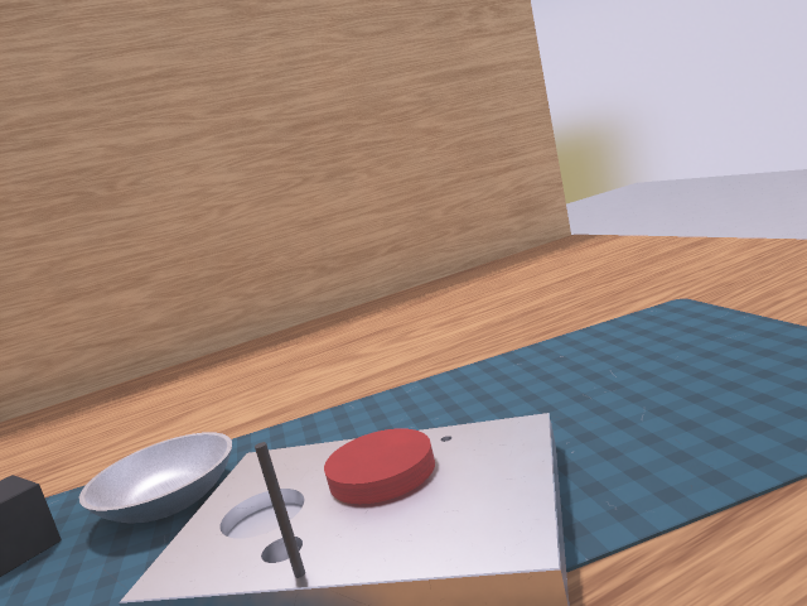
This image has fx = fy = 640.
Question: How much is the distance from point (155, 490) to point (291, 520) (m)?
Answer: 0.147 m

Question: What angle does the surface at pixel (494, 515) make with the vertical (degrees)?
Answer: 90°

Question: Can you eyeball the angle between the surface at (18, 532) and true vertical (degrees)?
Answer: 0°

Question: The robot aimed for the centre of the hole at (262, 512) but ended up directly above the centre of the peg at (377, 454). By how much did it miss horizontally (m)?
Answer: 0.060 m

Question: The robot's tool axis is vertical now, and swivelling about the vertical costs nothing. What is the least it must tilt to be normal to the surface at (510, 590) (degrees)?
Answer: 90°

